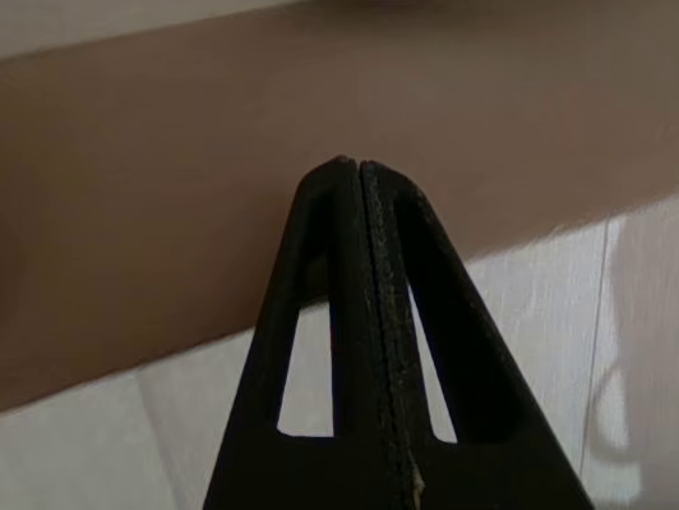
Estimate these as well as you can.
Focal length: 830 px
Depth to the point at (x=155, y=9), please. 0.227 meters from the camera.
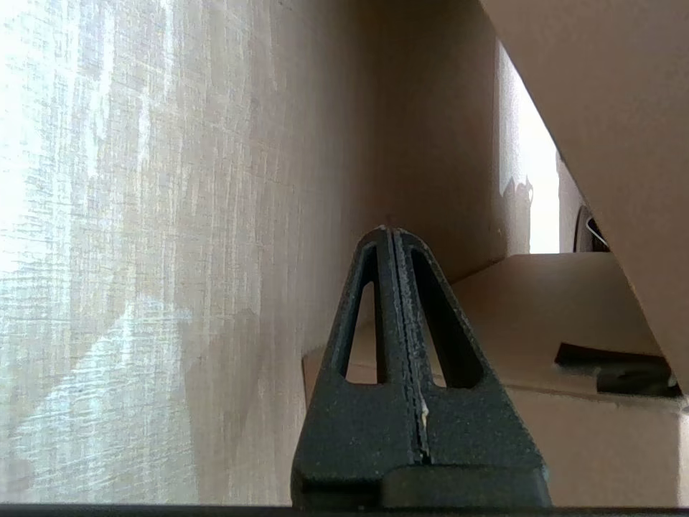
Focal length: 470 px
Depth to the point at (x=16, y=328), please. 0.123 meters from the camera.
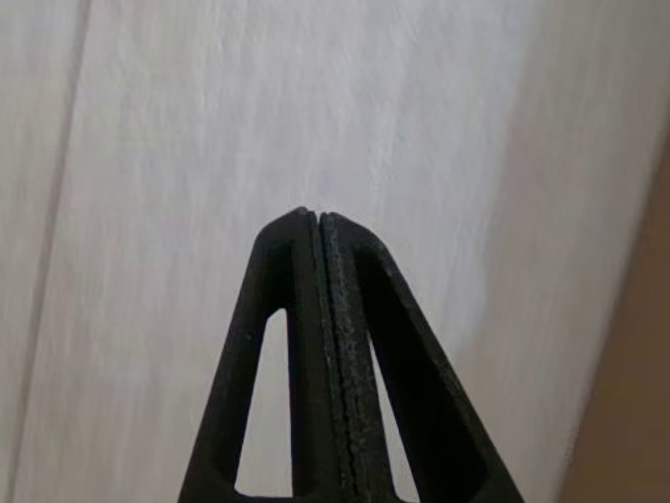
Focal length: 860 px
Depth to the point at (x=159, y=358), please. 0.255 meters from the camera.
